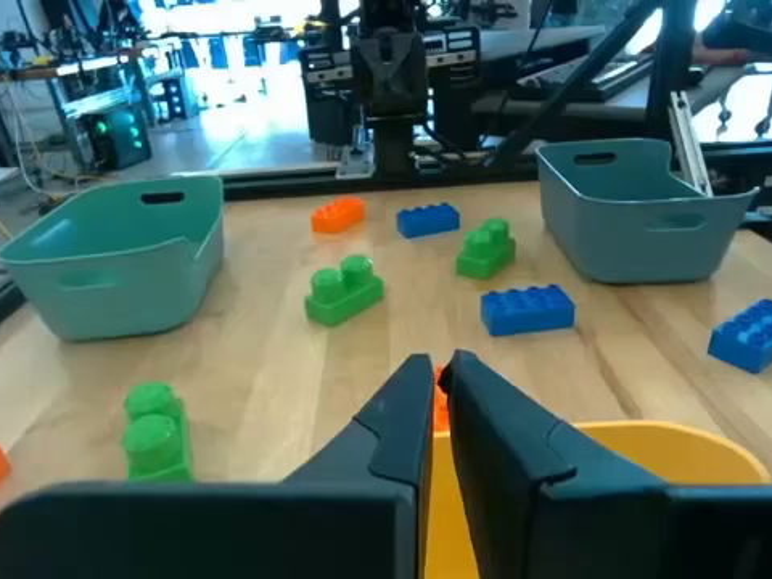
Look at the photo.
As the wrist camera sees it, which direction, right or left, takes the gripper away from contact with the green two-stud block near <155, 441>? right
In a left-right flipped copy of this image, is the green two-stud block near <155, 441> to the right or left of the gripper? right
